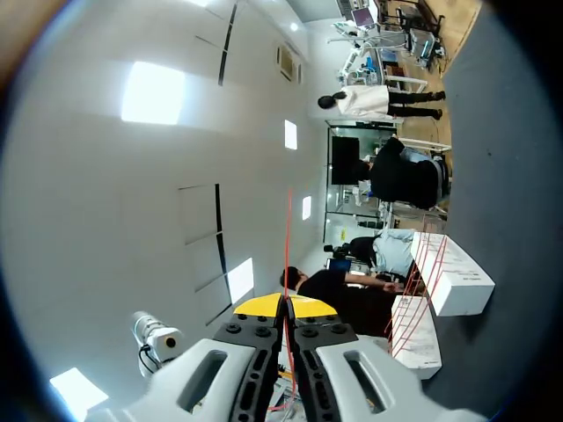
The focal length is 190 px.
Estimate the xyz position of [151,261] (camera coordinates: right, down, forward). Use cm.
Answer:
(-124.5, 43.3, 135.5)

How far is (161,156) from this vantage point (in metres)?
1.347

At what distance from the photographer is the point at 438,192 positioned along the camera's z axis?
1072 mm

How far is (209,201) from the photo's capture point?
6.548 ft

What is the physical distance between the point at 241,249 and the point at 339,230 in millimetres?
3788

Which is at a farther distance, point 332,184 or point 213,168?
point 332,184

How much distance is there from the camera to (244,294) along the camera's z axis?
2.827 meters

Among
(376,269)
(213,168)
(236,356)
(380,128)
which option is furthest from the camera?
(380,128)

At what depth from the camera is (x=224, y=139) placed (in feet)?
6.720

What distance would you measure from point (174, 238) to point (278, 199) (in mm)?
2188

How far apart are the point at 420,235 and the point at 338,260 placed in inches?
88.68

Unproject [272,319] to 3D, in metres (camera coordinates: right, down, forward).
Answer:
(-0.006, 0.046, 0.073)

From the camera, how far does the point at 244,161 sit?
2.467m

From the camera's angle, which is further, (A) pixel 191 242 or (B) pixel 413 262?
(A) pixel 191 242

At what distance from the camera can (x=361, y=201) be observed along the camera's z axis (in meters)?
3.178

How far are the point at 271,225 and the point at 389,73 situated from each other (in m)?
4.198

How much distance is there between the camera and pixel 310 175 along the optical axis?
16.064ft

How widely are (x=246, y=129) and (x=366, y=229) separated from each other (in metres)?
4.412

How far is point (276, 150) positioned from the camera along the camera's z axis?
3186mm

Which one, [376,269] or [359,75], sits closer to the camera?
[376,269]

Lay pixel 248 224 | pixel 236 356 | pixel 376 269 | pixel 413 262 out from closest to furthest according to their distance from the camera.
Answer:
pixel 236 356 < pixel 413 262 < pixel 376 269 < pixel 248 224

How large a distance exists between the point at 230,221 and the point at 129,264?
4.649 feet

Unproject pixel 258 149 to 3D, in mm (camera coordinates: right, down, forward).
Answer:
(-425, -1013, 2710)
